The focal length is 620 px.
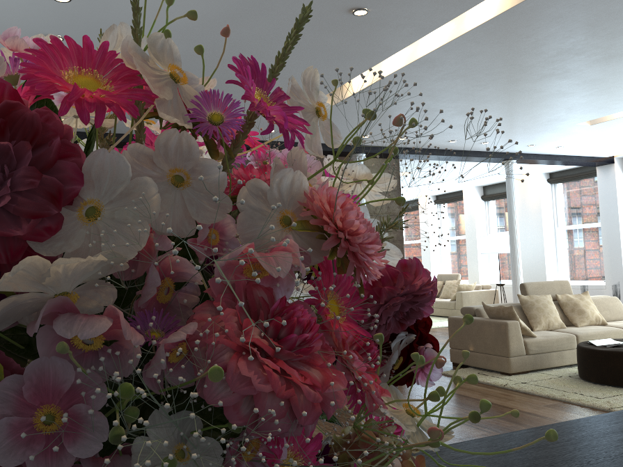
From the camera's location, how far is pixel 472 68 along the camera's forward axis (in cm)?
563

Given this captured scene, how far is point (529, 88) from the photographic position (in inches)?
252

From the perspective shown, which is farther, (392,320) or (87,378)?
(392,320)

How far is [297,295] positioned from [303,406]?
1.32ft

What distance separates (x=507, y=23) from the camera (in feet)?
15.0

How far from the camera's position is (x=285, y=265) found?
34 cm

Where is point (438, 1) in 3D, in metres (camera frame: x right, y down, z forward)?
(0.85, -1.56, 4.12)

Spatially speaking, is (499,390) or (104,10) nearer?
(104,10)

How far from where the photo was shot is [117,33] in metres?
0.39

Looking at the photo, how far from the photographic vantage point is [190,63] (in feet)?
16.8

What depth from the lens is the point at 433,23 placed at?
14.8 ft

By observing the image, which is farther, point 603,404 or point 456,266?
point 456,266

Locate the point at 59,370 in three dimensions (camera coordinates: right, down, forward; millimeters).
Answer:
(-118, 64, 287)

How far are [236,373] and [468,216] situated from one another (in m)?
15.2

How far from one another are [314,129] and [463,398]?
222 inches

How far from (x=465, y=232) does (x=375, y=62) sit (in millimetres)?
10954

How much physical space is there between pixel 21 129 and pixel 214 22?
13.9ft

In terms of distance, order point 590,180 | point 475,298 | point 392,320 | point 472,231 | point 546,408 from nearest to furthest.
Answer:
1. point 392,320
2. point 546,408
3. point 590,180
4. point 475,298
5. point 472,231

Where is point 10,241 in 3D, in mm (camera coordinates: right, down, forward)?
(-152, 4, 309)

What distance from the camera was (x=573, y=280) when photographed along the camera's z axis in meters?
12.6

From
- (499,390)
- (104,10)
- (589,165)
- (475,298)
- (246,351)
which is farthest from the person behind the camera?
(475,298)

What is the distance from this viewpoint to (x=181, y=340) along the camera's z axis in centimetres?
32

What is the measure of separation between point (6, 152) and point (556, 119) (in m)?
8.40
